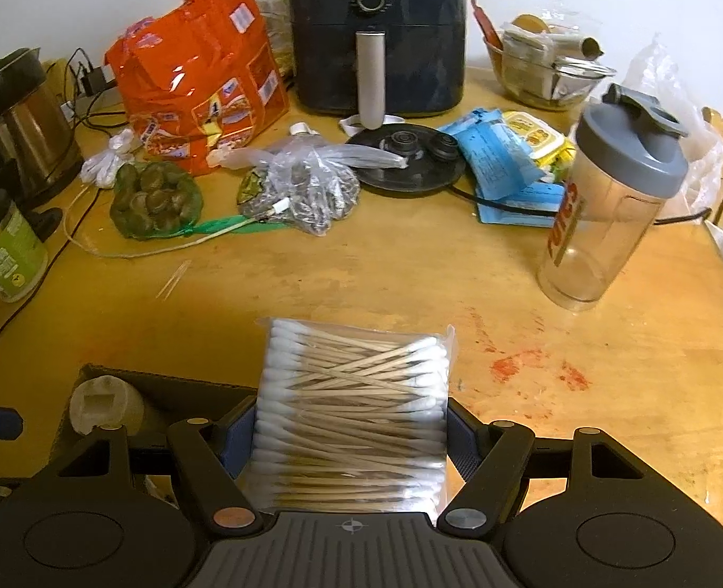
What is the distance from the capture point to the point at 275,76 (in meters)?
0.494

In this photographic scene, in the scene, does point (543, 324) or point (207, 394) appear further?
point (543, 324)

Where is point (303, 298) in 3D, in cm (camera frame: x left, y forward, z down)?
(5.1, 34.9, 0.4)

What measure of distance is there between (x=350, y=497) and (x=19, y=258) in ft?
1.592

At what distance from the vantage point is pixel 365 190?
1.428 feet

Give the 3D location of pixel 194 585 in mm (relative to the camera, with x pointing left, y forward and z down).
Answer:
(22, 38, 39)

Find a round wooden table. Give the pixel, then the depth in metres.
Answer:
(408, 280), 0.358 metres

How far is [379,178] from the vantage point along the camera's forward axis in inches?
16.51

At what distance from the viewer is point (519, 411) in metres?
0.278

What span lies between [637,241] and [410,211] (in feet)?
0.766

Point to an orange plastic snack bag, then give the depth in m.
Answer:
(197, 74), 0.362 m

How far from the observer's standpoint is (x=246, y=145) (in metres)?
0.514

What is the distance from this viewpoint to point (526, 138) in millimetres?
441

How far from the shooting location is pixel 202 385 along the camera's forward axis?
0.216 m

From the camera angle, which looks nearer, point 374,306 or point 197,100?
point 374,306

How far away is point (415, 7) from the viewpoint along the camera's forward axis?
396 millimetres

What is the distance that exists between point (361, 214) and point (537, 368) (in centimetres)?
23.4

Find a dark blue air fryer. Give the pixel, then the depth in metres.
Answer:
[382,32], 0.391 metres

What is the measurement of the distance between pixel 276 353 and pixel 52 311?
1.285 ft
